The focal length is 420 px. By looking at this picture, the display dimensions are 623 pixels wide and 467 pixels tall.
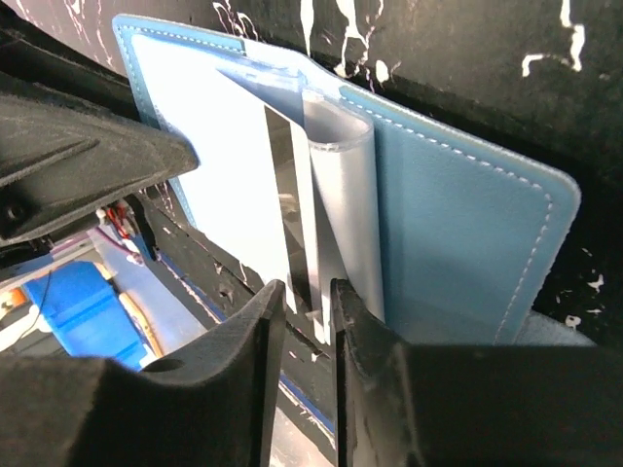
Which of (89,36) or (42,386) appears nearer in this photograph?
(42,386)

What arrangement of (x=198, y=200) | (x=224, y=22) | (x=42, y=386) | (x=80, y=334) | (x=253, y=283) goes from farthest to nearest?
(x=80, y=334) > (x=253, y=283) > (x=198, y=200) > (x=224, y=22) > (x=42, y=386)

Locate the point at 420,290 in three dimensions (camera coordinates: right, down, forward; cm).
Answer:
(3.1, 1.6, 11.9)

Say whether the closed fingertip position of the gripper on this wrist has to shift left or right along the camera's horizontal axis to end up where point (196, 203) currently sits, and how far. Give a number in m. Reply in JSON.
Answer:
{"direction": "left", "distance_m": 0.050}

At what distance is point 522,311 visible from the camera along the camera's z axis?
0.310 ft

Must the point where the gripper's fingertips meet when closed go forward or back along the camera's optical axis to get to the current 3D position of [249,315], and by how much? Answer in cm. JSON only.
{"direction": "back", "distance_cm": 4.3}

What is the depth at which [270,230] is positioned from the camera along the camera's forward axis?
0.482 ft

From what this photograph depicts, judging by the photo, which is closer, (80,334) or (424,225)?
(424,225)

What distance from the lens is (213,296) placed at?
32.2 cm

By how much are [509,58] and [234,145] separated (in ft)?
0.289

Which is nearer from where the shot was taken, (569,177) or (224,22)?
(569,177)

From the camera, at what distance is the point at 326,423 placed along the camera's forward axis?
0.860 ft

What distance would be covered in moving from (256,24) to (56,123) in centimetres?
8.0

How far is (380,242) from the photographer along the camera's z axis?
0.393 feet

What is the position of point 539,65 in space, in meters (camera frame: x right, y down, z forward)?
(0.041, -0.030, 0.073)

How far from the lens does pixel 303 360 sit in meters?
0.247

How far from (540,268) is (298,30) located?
0.280ft

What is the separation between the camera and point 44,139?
6.06 inches

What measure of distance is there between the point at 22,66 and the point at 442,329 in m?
0.178

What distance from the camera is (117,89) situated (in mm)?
171

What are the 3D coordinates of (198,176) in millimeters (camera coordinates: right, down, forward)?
(-46, -23, 174)

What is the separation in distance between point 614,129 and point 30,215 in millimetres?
192

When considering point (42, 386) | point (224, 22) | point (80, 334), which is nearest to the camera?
point (42, 386)

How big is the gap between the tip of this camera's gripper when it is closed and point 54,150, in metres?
0.104

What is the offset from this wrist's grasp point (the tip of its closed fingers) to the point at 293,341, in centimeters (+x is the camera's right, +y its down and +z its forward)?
(-0.8, 4.3, 9.5)

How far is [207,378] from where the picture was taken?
6.5cm
